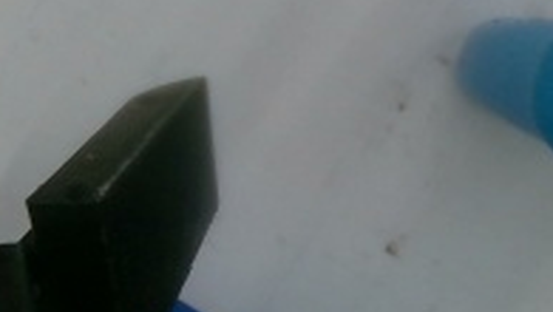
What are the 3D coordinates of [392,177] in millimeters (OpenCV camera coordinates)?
(61, 11, 318)

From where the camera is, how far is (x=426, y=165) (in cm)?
31.5

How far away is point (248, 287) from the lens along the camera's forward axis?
34.0 centimetres

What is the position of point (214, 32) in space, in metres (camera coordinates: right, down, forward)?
(-0.031, -0.063, 0.316)

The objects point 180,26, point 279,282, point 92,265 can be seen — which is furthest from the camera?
point 279,282

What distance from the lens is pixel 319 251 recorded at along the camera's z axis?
331 mm

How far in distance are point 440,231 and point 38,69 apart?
0.734 feet

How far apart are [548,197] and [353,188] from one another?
4.06 inches

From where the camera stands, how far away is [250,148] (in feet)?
1.067

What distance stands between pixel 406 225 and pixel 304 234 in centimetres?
5.4

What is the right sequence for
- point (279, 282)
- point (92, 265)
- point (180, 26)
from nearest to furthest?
point (92, 265)
point (180, 26)
point (279, 282)

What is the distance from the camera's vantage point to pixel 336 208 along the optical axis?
326mm

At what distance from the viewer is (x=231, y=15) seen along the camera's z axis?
313 millimetres

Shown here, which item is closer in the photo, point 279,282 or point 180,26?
point 180,26

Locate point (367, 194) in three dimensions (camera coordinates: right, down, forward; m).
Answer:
(0.048, 0.020, 0.322)

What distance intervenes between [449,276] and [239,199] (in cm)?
11.8

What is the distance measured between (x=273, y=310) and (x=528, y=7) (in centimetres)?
20.8

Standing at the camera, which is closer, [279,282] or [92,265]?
[92,265]

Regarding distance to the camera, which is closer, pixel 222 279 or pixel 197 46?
pixel 197 46

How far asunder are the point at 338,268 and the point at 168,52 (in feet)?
0.468

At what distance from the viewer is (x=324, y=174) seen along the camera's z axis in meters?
0.323

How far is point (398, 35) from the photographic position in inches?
11.94

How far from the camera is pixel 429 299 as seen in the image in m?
0.329
